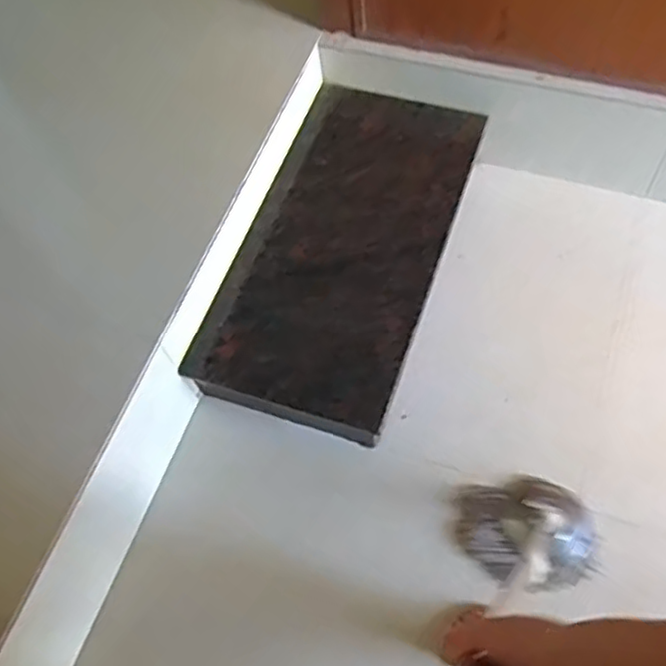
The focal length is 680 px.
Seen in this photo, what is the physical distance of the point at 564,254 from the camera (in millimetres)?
1550

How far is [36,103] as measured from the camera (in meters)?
2.535

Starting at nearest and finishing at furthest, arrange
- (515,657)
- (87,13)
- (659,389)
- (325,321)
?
(515,657) → (325,321) → (659,389) → (87,13)

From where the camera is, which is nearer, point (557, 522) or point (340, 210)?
point (557, 522)

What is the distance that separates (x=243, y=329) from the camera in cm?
131.9

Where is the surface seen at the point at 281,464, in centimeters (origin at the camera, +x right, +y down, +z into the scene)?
(-10.1, 25.6, 131.2)

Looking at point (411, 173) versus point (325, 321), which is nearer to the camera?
point (325, 321)

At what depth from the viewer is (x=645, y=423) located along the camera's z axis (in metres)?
1.448

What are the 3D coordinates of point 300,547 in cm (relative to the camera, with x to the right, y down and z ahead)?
(-6.2, 40.6, 127.2)

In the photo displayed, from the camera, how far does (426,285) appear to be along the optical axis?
132.1 cm

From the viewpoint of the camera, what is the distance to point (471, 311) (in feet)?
5.016

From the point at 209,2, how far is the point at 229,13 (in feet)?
0.278

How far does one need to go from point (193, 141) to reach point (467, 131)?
613mm

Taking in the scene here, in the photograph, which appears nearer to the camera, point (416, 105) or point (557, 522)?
point (557, 522)

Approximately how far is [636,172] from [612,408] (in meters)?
0.542

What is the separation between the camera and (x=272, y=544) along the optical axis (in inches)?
50.33

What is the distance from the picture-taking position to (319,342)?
4.221 ft

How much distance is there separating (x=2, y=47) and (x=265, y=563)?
6.877ft

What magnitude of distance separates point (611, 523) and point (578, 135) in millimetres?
839

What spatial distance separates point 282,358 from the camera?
4.197 feet

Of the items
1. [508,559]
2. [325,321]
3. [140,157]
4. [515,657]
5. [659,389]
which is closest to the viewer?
[515,657]

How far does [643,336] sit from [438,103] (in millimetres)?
693

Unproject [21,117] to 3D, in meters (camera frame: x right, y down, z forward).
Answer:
(-1.146, -0.793, 2.571)
